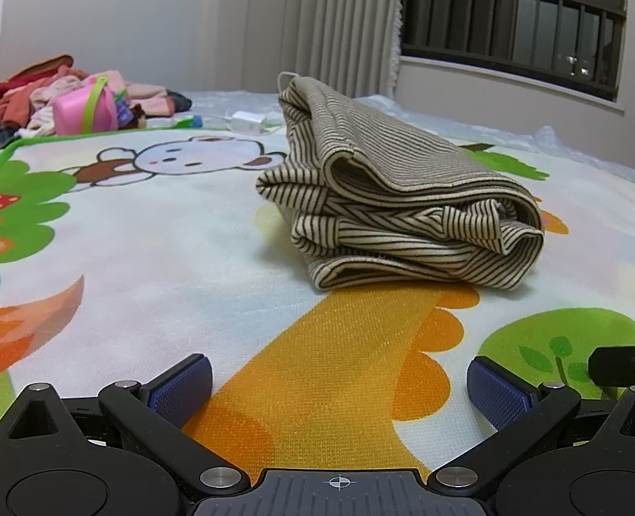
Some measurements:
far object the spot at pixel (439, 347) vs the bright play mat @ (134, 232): the bright play mat @ (134, 232)
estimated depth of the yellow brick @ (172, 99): yellow brick not found
